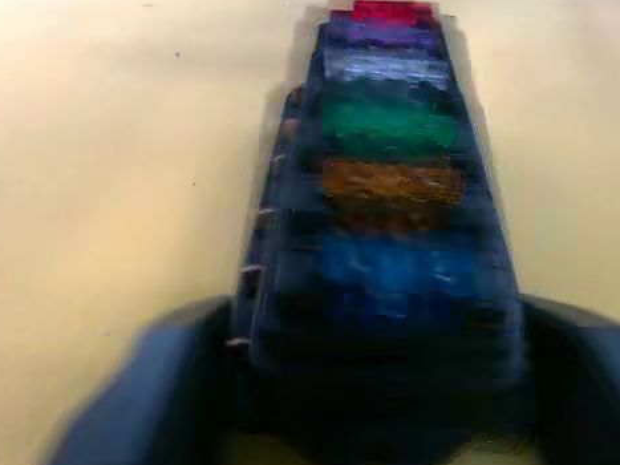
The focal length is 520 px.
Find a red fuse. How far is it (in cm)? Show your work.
Position in the image: (406, 13)
Edges: (352, 11), (432, 14)
Size in pixels = √((432 − 352)² + (14 − 11)²) = 80 px
True size ≈ 2.1 cm
Depth = focal length × true size ÷ size in pixels = 520 × 2.1 ÷ 80 = 13.7 cm
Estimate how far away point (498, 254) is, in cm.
8.1
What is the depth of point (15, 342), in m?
0.099
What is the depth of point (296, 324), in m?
0.073
